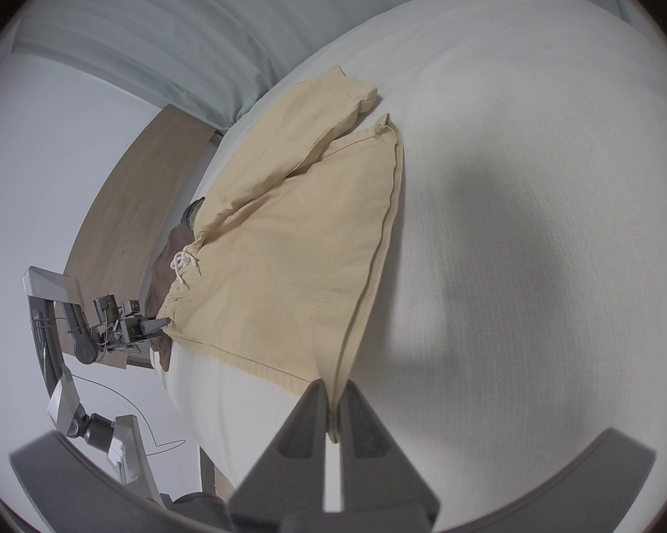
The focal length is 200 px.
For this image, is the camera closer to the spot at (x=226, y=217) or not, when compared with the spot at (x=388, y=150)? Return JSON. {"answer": false}
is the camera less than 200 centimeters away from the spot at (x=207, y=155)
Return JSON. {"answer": true}
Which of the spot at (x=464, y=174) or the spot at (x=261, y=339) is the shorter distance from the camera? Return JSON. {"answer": "spot at (x=464, y=174)"}
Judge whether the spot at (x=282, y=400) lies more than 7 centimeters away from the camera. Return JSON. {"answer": true}
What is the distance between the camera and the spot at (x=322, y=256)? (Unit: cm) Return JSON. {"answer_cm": 15.3}
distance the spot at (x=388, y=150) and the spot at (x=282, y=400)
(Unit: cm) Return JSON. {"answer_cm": 22.6}
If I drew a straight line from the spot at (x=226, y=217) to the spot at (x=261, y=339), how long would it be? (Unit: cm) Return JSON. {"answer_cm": 21.6}
